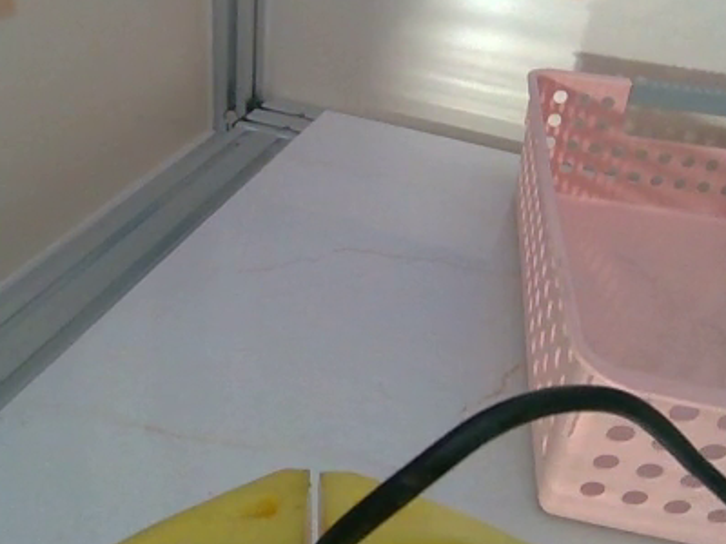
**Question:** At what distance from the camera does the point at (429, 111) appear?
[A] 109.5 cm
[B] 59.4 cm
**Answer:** [B] 59.4 cm

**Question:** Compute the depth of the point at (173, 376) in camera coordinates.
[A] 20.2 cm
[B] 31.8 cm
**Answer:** [B] 31.8 cm

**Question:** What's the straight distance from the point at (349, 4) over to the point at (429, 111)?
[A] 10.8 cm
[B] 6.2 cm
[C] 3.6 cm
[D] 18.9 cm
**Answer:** [A] 10.8 cm

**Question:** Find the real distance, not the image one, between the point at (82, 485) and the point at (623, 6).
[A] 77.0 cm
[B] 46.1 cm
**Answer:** [B] 46.1 cm

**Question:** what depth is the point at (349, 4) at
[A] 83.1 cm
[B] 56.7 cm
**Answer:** [B] 56.7 cm

